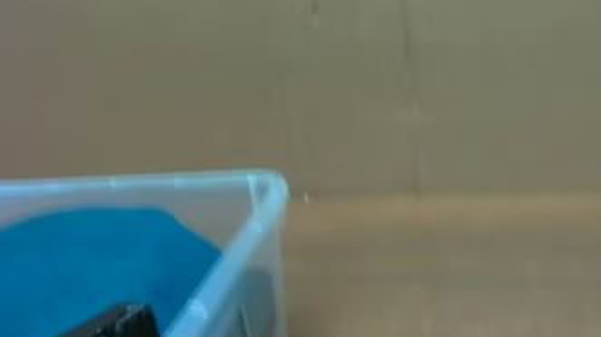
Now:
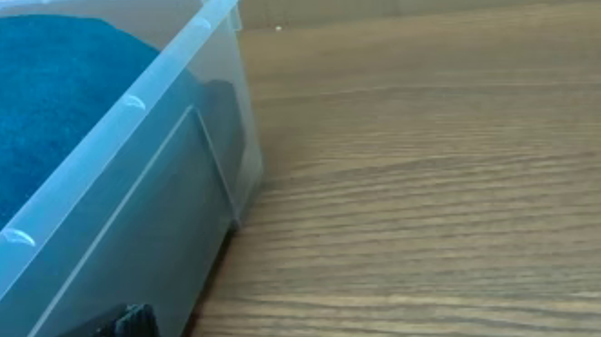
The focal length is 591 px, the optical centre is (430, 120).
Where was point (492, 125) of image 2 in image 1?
[504, 319]
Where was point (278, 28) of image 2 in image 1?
[305, 199]
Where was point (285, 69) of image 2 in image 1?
[311, 244]
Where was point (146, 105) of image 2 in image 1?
[207, 313]
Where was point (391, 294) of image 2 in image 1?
out of view
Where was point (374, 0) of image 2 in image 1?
[396, 179]
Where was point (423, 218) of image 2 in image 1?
out of view
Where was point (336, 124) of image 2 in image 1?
[357, 306]
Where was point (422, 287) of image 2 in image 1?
out of view
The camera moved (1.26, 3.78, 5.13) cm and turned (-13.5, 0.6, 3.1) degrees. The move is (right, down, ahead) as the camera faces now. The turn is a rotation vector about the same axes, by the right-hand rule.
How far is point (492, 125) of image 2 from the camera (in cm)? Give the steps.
Same point in image 1: (504, 319)
Lens distortion: small
With the camera's turn undone = (504, 319) rotated by (13.5, -0.6, -3.1) degrees = (501, 169)
Disparity in y = 169 - 125 = 44 px
Pixels from centre = 169 - 120 = 49 px
Depth = (focal length * move down - pixels from centre * move ahead) / disparity = (591 * 3.78 - 49 * 5.13) / 44 = (2233.98 - 251.37) / 44 = 1982.61 / 44 = 45.1 cm
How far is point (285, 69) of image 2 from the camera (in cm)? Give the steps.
Same point in image 1: (311, 244)
Lens distortion: small
With the camera's turn undone = (311, 244) rotated by (13.5, -0.6, -3.1) degrees = (310, 109)
Disparity in y = 109 - 69 = 40 px
Pixels from centre = 109 - 120 = -11 px
Depth = (focal length * move down - pixels from centre * move ahead) / disparity = (591 * 3.78 - (-11) * 5.13) / 40 = (2233.98 - (-56.43)) / 40 = 2290.41 / 40 = 57.3 cm
